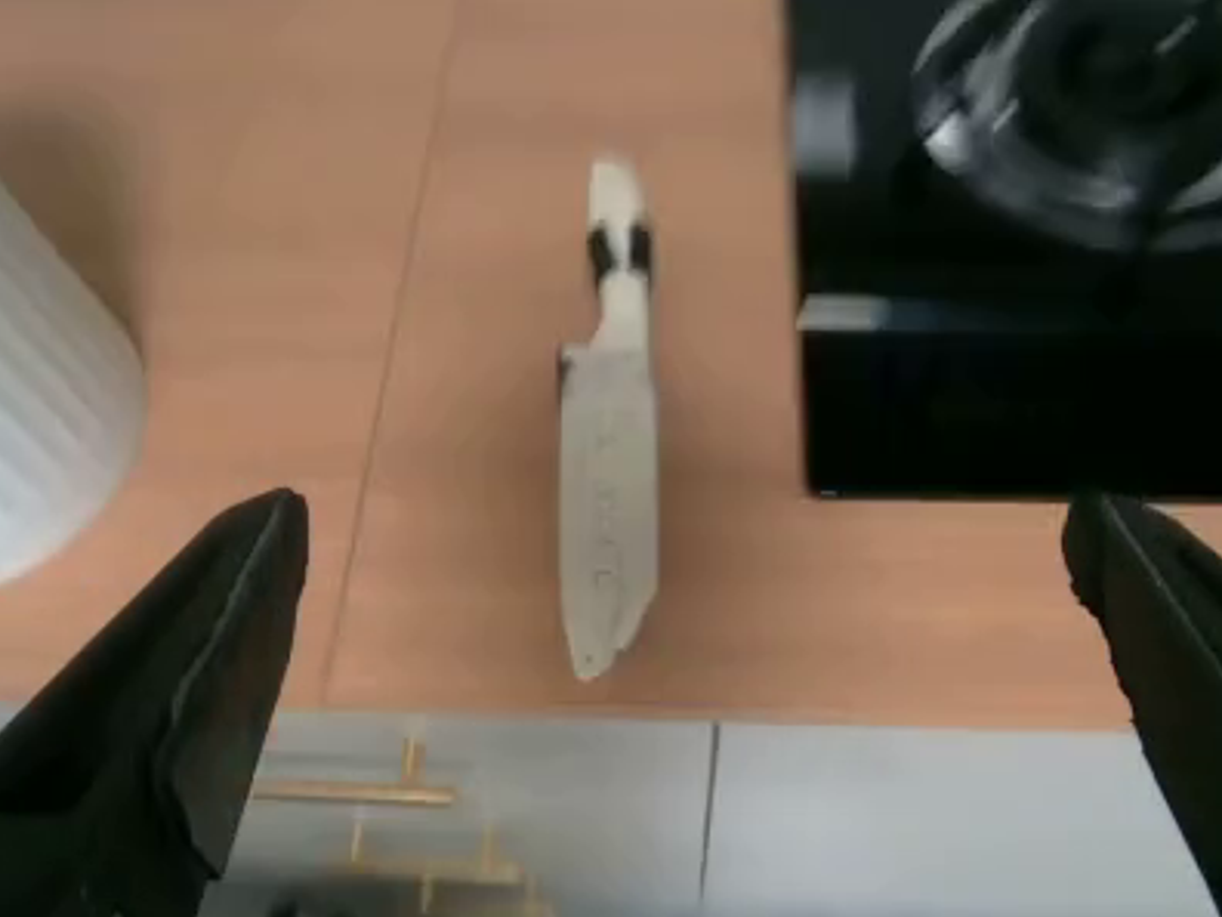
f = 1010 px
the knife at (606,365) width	3.8 centimeters.
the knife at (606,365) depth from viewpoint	42.6 centimeters.
